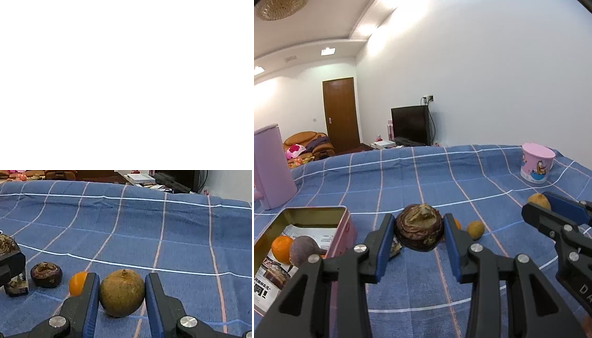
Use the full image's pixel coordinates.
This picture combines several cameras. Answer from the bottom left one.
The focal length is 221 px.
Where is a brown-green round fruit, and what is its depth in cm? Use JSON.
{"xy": [121, 293], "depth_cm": 10.8}
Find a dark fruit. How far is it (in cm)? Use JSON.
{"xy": [46, 274], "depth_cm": 25.4}
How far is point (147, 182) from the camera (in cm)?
217.3
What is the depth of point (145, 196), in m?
0.438
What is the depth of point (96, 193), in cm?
46.6
